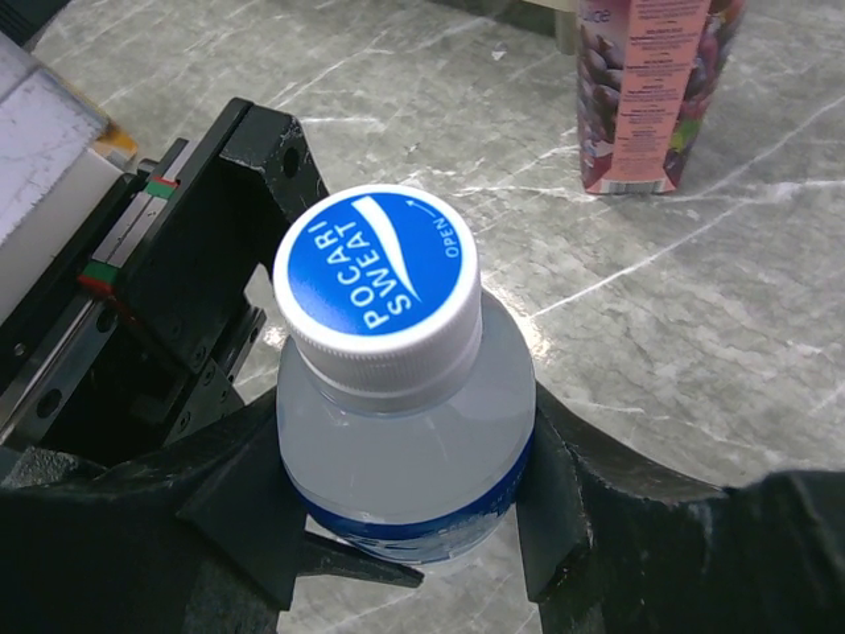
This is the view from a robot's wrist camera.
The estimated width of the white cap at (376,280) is 0.028 m.
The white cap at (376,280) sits 0.075 m from the camera.
